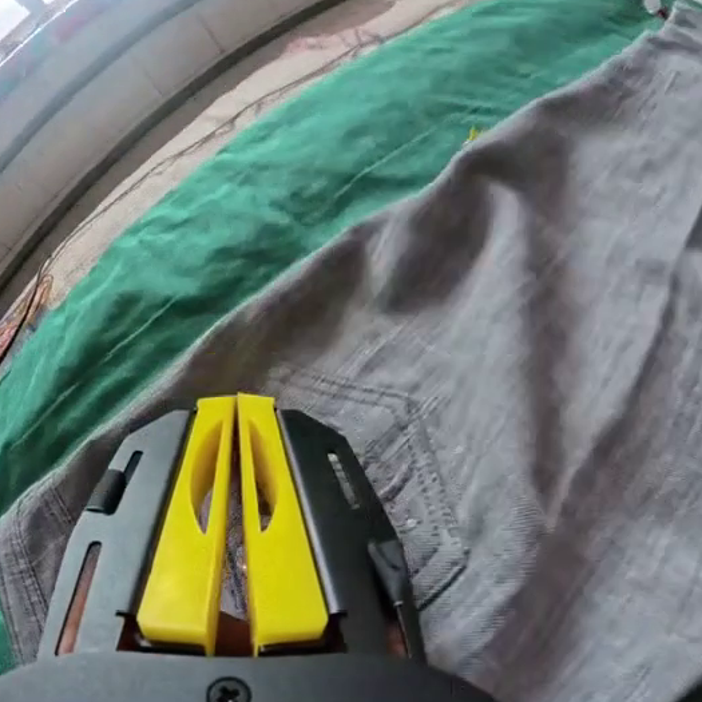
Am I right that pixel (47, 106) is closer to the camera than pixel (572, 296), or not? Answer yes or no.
no

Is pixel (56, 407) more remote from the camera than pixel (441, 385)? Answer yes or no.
yes

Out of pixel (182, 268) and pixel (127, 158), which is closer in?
pixel (182, 268)

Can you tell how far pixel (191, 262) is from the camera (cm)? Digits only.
31.4

